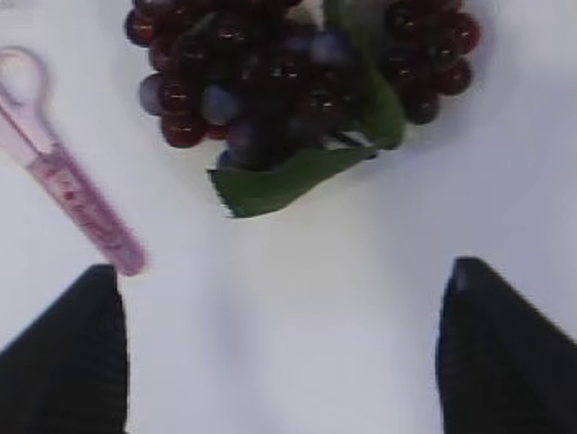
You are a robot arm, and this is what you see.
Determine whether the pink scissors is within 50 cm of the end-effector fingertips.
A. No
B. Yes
B
